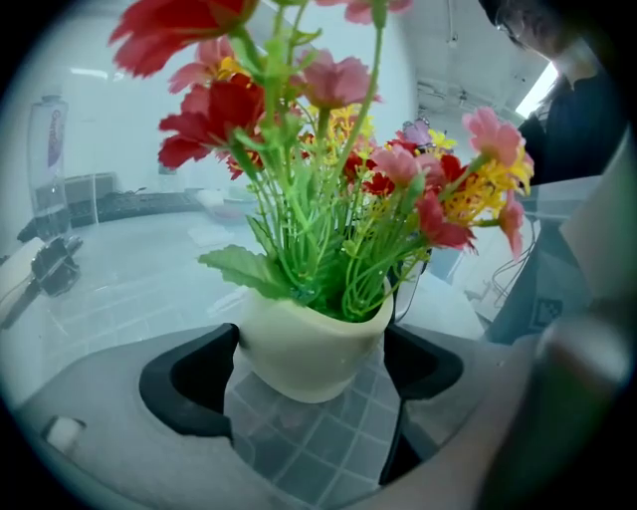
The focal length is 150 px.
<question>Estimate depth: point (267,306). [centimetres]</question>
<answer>9.2 cm.</answer>
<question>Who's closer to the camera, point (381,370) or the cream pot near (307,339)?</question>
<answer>The cream pot near (307,339).</answer>
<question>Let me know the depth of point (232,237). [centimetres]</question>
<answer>27.3 cm.</answer>
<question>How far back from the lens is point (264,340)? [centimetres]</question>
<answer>8.9 cm.</answer>
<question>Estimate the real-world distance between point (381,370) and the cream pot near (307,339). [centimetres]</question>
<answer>12.6 cm.</answer>
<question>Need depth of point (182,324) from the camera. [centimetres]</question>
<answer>10.8 cm.</answer>
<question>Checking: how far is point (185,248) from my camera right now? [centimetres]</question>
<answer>19.8 cm.</answer>
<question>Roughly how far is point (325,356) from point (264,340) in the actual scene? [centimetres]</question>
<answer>4.1 cm.</answer>
